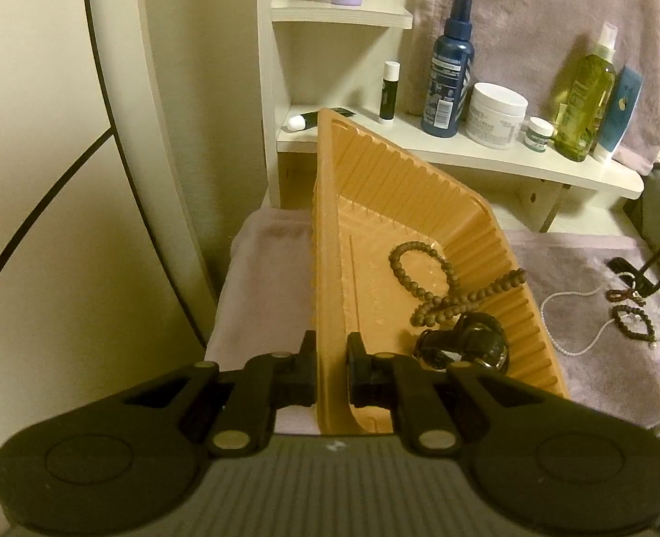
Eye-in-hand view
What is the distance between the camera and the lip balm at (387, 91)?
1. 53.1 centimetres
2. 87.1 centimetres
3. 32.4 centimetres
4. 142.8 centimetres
3
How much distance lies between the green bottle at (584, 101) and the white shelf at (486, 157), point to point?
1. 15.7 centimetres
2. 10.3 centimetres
1
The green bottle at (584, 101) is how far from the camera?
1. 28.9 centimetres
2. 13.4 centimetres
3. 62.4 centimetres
1
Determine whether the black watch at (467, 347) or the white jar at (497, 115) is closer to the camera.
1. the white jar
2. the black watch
2
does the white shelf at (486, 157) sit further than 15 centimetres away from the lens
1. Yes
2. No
1
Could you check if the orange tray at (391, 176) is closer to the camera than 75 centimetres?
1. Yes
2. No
1
